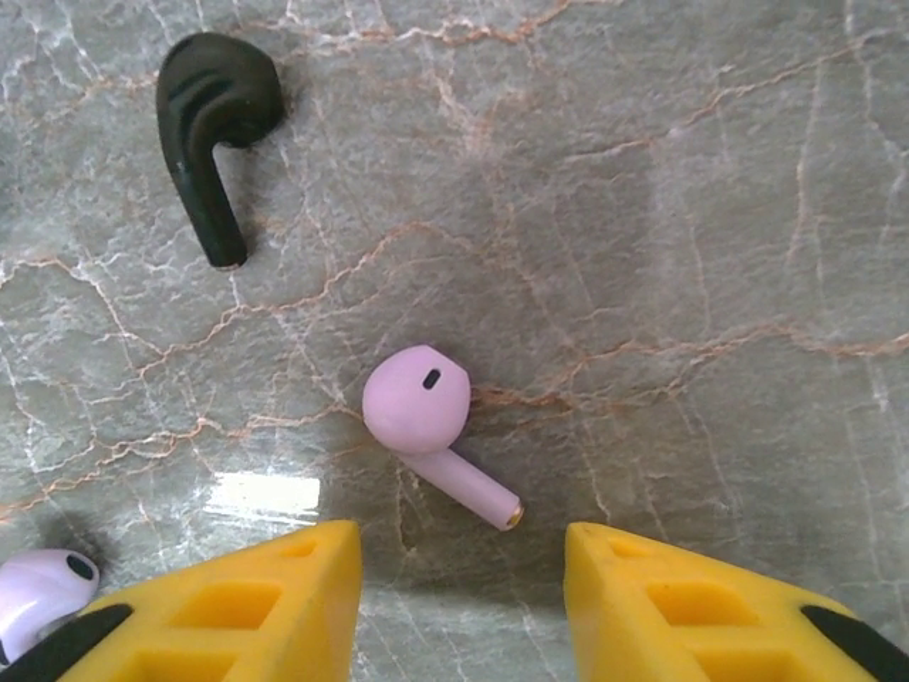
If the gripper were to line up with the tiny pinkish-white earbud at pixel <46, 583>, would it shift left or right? left
